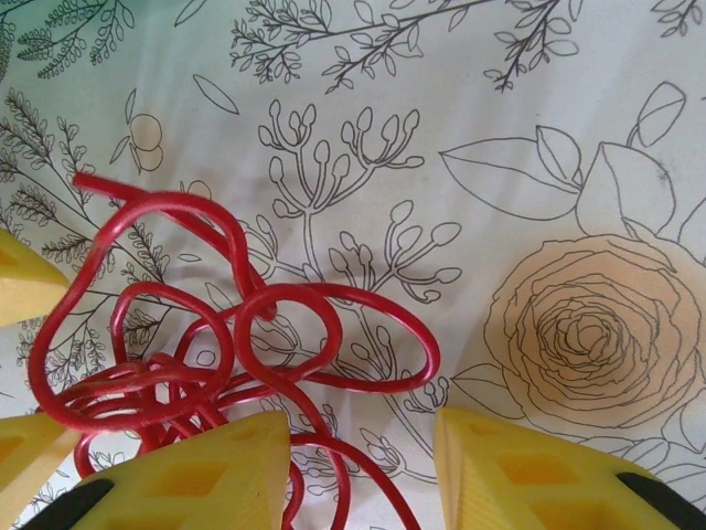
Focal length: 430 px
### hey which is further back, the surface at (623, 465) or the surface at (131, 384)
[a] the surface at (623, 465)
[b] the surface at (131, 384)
[b] the surface at (131, 384)

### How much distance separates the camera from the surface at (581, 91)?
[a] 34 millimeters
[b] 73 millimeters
[b] 73 millimeters

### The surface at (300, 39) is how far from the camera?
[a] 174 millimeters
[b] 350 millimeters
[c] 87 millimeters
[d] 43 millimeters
[c] 87 millimeters

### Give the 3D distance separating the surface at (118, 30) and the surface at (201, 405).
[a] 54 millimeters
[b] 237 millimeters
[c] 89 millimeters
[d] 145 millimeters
[c] 89 millimeters

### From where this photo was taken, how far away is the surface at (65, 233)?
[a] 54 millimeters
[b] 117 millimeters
[b] 117 millimeters

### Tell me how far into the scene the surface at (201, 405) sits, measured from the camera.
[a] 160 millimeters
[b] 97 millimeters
[b] 97 millimeters

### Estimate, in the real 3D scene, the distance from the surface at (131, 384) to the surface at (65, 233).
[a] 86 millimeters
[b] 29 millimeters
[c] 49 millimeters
[c] 49 millimeters

